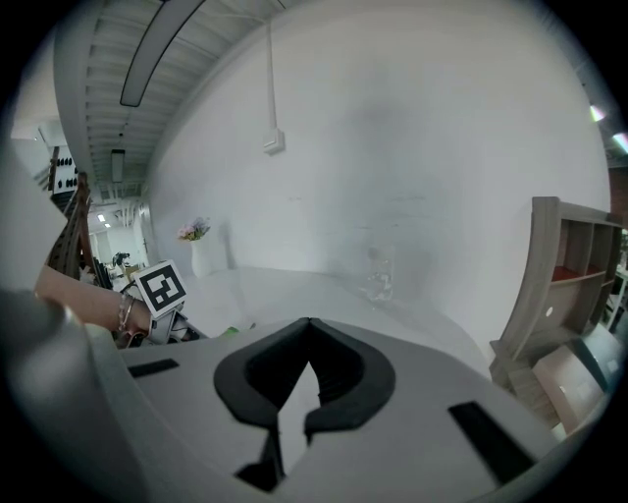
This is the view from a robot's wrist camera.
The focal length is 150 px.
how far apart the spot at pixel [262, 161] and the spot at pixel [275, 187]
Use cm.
15.0 cm.
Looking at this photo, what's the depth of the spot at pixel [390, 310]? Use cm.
31.5 cm.
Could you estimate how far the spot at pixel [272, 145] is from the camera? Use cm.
53.0 cm.
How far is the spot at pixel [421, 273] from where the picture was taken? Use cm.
44.2 cm.
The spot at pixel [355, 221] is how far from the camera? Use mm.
509 mm.
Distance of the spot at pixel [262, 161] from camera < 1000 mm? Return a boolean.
True
